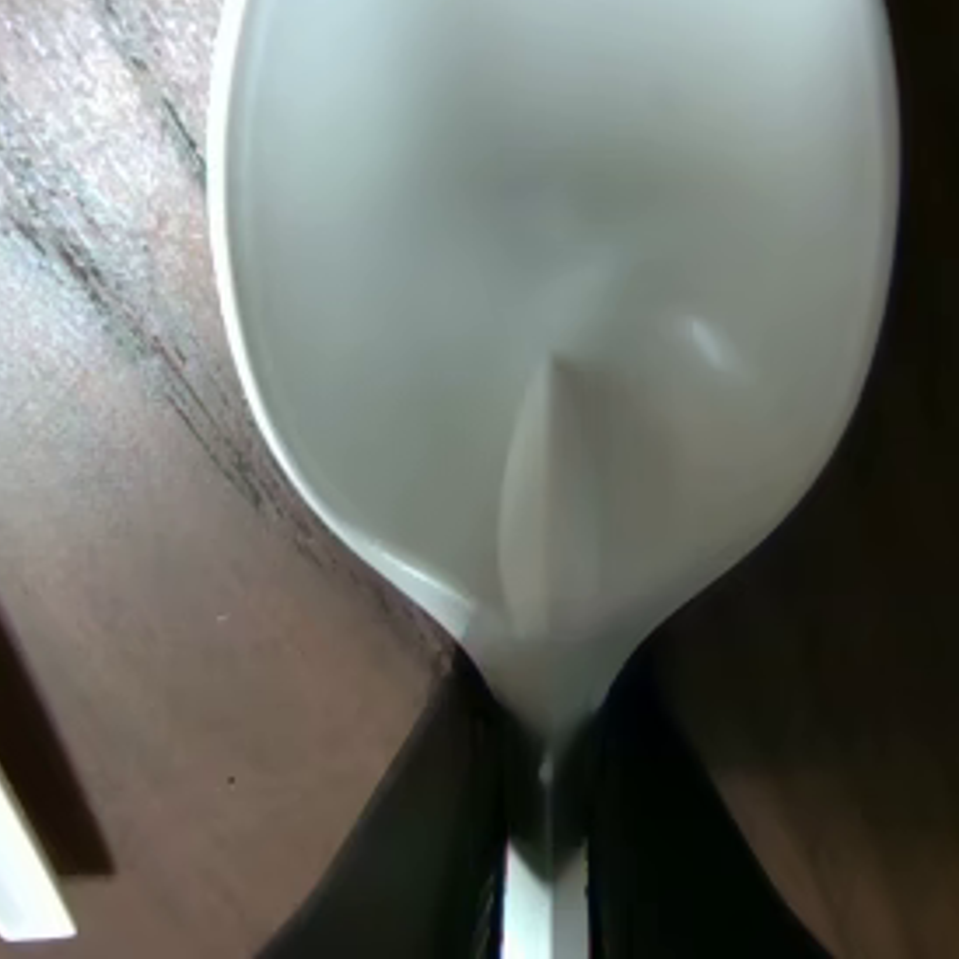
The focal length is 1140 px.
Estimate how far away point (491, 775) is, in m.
0.079
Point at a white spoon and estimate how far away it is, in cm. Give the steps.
Location: (561, 89)
Opposite edges: (215, 231), (890, 231)
Span in the image = 890 - 215 = 675 px
Actual span ≈ 4.2 cm
Distance from the camera = focal length · actual span / span in the image = 1140 · 4.2 / 675 = 7.1 cm
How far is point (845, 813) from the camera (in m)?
0.101
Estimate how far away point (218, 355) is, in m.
0.080
